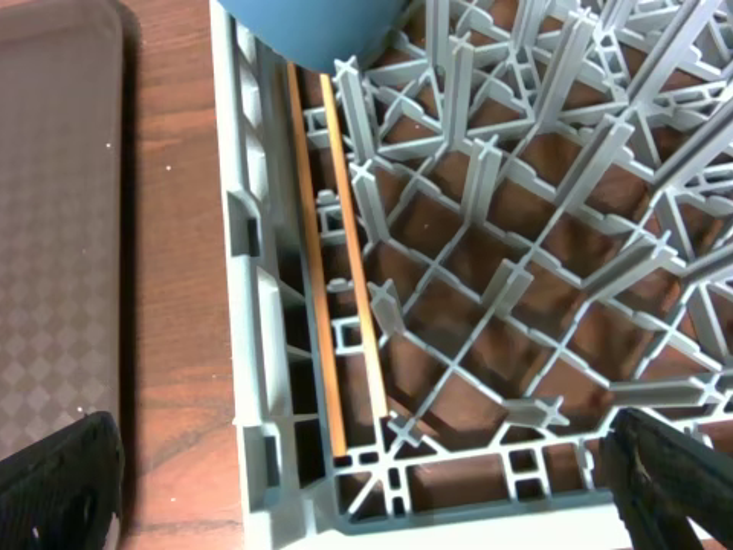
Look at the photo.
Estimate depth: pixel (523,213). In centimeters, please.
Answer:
28.9 centimeters from the camera.
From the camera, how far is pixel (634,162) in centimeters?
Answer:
Somewhere near 27.3 centimeters.
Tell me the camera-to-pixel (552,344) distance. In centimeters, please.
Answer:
Looks like 24.7 centimeters.
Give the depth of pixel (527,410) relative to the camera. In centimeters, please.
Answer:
23.0 centimeters or so.
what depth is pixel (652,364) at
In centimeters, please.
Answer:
About 25.3 centimeters.
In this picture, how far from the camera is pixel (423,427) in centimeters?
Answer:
Around 26.6 centimeters.
